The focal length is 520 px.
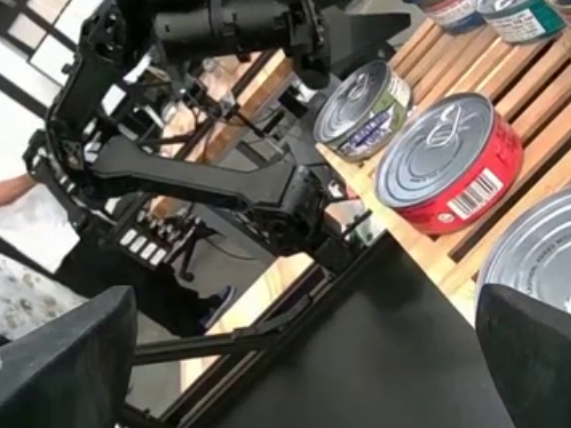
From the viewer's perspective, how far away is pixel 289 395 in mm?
618

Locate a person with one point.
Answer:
(0, 180)

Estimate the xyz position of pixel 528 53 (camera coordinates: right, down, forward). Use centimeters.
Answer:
(16.1, -10.6, 35.3)

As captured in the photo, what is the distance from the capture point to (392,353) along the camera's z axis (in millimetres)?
533

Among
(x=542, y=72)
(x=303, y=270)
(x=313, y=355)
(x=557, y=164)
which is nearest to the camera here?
(x=557, y=164)

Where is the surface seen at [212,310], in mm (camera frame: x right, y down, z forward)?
(-292, 384, 2072)

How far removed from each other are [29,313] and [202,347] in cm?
315.5

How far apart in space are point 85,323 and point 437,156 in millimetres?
264

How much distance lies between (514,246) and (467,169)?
0.219ft

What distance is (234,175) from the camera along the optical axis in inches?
24.67

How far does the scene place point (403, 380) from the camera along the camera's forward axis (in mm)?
501

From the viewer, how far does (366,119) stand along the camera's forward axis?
0.42m

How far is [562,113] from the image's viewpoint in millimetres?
305

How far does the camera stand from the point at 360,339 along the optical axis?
583mm

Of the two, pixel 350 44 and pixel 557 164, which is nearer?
pixel 557 164

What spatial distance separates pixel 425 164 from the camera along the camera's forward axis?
316mm

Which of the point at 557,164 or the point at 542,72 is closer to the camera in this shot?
the point at 557,164

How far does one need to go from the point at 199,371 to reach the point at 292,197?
1.222 feet
